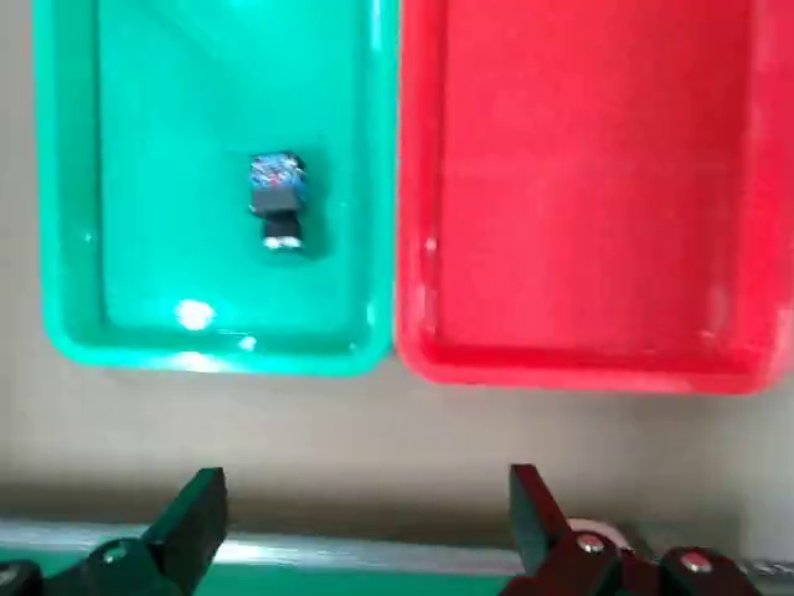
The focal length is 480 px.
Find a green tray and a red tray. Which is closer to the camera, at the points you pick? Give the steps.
Green tray: at (149, 286), depth ≈ 37.8 cm
Red tray: at (583, 186), depth ≈ 34.3 cm
Compare the depths: 34.3 < 37.8
Closer: red tray
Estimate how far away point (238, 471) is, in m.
0.38
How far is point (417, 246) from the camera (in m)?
0.34
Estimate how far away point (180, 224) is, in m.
0.37
